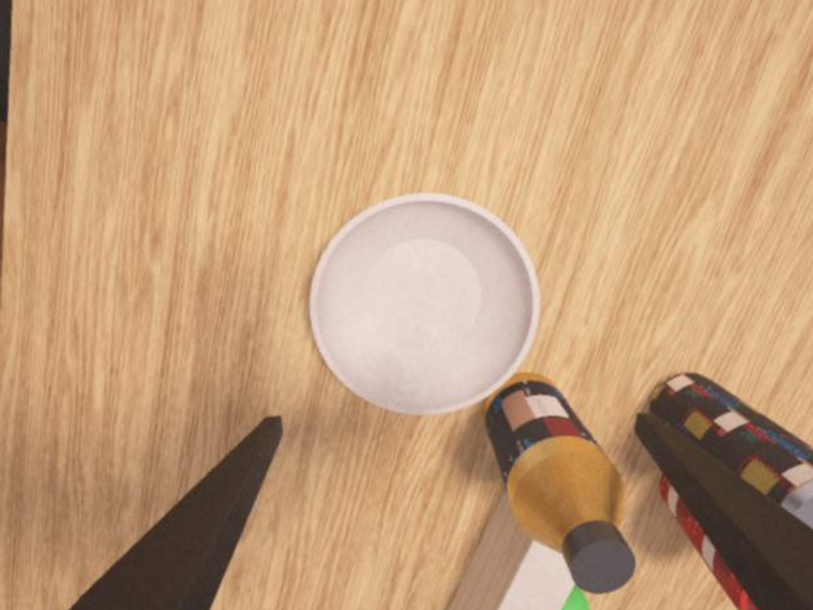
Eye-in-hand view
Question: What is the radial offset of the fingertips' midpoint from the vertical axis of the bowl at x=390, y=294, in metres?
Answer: 0.019

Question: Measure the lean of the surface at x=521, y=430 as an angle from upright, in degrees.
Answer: 0

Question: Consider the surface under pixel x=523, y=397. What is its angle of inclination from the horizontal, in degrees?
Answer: 90

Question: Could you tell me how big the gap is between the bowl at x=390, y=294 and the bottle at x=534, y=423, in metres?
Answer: 0.014

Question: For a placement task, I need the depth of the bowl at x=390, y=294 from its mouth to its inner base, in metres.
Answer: 0.034

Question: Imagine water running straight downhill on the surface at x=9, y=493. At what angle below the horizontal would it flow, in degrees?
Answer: 0

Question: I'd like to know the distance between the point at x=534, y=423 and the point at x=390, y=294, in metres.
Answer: 0.126

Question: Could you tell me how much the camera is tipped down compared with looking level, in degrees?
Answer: 75

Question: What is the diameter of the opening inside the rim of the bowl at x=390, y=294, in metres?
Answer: 0.136

